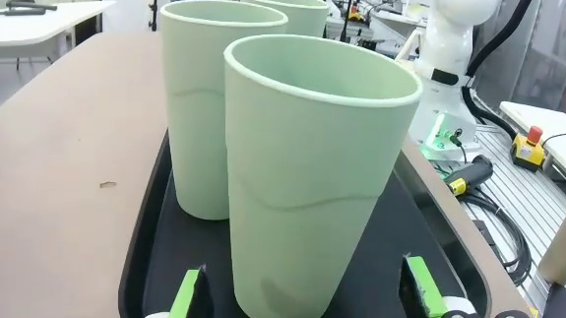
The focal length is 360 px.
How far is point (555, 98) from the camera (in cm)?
267.6
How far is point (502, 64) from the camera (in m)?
3.362
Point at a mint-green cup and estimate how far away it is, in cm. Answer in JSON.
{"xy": [320, 109], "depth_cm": 11.5}
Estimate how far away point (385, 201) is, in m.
0.339
